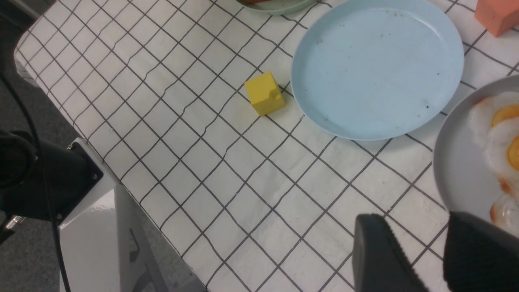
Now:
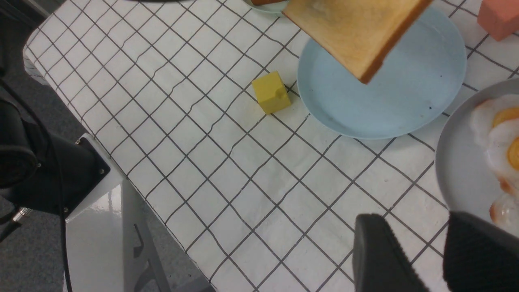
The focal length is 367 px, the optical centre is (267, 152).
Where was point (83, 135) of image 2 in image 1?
[75, 140]
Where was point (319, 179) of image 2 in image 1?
[315, 181]
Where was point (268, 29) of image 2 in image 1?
[261, 28]
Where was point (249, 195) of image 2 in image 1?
[245, 199]
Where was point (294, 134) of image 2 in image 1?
[289, 136]
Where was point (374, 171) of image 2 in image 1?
[371, 173]
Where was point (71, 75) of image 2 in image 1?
[62, 78]
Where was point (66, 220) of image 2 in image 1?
[60, 226]
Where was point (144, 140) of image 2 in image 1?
[137, 143]
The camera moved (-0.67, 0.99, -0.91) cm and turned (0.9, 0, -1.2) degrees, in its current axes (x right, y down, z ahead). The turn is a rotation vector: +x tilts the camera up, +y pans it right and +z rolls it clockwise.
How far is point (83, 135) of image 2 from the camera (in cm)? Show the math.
Match in image 1: (75, 140)
Lens distortion: small
Corrected for the turn = (75, 140) rotated by (-0.9, 0, 1.2) degrees = (75, 142)
Shift in x = 75 - 83 = -8 px, too small to triangulate
Depth by eye ≈ 56.4 cm
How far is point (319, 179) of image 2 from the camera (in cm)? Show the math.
Match in image 1: (315, 181)
Lens distortion: small
Corrected for the turn = (315, 181) rotated by (-0.9, 0, 1.2) degrees = (314, 188)
Shift in y = 188 - 179 = 9 px, too small to triangulate
Depth by eye ≈ 42.2 cm
